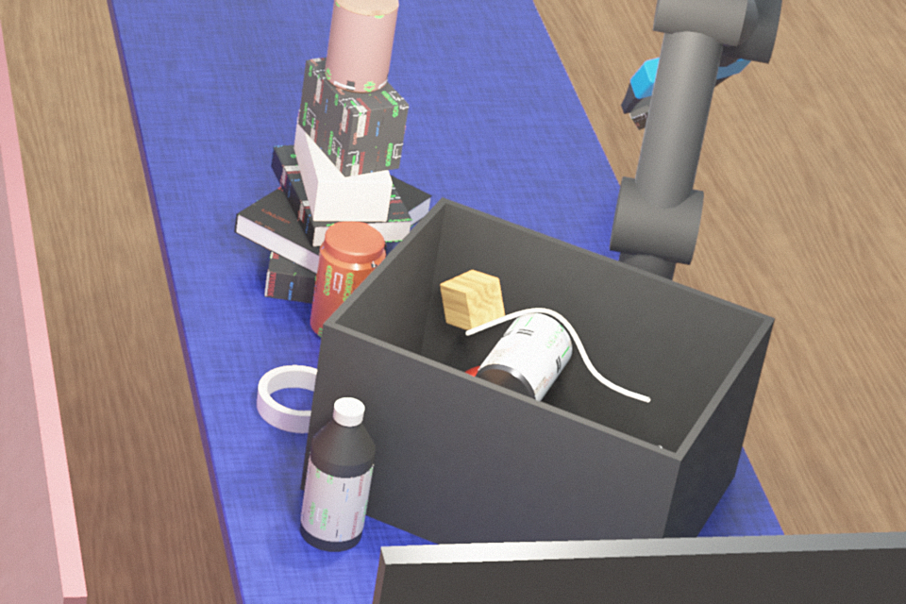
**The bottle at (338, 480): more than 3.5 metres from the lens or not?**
no

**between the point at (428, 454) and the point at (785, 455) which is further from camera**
The point at (785, 455) is the more distant one.

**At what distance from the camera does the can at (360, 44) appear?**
3.09 metres or so.

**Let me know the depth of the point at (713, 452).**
2.84 metres from the camera.

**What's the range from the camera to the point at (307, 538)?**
I'd say 2.83 metres.

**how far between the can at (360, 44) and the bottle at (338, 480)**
Straight line: 0.58 metres.

